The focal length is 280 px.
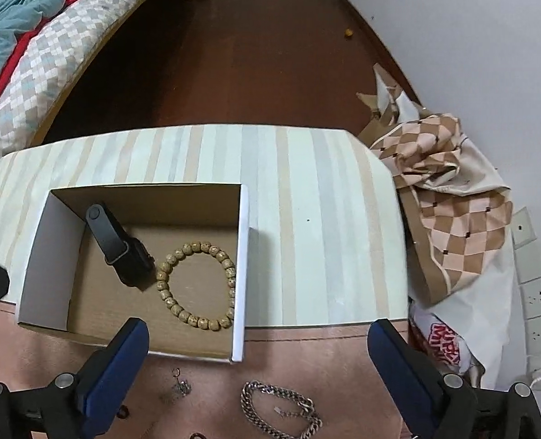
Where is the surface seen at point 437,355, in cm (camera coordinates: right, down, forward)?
(36.7, 28.3, 47.6)

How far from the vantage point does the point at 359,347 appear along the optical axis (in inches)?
8.36

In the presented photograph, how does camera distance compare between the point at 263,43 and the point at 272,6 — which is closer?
the point at 263,43

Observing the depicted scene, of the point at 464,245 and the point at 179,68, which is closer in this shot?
the point at 464,245

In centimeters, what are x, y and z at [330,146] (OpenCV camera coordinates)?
(6.5, -8.0, 29.5)

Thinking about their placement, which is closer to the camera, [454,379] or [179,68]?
[454,379]

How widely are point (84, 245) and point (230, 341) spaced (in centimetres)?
17.2

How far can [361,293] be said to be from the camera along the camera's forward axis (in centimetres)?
23.2

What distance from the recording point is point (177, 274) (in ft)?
0.76

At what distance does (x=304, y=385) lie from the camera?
7.75 inches

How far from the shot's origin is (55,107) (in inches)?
17.20

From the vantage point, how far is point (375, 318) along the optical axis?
0.731 ft

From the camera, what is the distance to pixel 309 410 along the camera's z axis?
0.19m

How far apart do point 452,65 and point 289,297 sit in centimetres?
94.8

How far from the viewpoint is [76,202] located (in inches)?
8.12

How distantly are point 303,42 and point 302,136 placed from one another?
3.939 ft

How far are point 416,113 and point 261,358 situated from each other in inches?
30.52

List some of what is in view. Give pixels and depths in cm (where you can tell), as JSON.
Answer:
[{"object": "chain", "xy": [282, 411]}, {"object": "table", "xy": [305, 215], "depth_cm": 26.2}, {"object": "box", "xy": [241, 252], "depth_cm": 17.1}]
